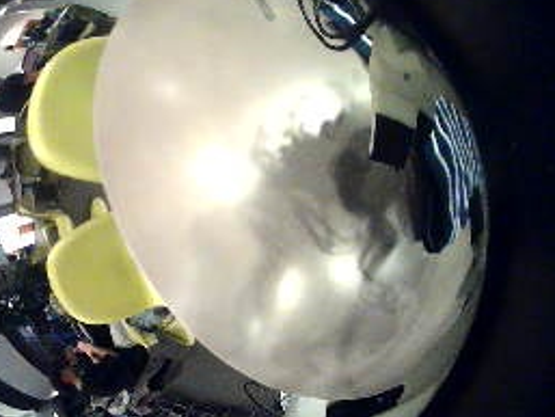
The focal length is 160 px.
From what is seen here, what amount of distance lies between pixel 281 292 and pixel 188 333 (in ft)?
4.912

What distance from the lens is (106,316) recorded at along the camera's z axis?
29.2cm

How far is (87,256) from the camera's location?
281 mm

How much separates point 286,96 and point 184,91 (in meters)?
0.084

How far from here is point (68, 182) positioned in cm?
90.4

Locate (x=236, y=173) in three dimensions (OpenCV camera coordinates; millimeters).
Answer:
(-29, -26, 118)

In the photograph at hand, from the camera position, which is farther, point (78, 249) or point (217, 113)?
point (78, 249)

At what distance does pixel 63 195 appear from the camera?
3.069ft

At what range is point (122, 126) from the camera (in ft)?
0.362

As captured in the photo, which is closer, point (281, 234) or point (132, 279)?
point (281, 234)

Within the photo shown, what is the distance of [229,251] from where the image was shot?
12.9 cm

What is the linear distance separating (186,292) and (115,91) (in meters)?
0.263

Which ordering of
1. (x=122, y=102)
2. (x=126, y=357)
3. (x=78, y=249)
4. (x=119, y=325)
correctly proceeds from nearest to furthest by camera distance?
(x=122, y=102), (x=78, y=249), (x=126, y=357), (x=119, y=325)

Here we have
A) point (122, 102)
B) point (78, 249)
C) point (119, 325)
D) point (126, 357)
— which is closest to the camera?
point (122, 102)

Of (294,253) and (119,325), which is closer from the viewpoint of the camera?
(294,253)

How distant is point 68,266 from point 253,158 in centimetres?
69.3

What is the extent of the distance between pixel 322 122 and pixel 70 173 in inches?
16.71

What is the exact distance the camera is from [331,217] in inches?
4.73

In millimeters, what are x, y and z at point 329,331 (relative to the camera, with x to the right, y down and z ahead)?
(61, 112, 138)

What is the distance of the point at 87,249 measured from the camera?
282 millimetres

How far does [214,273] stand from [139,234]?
0.329ft

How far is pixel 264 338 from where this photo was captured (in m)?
0.143

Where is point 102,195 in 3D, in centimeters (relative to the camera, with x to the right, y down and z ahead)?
(-161.0, -17.8, 92.2)
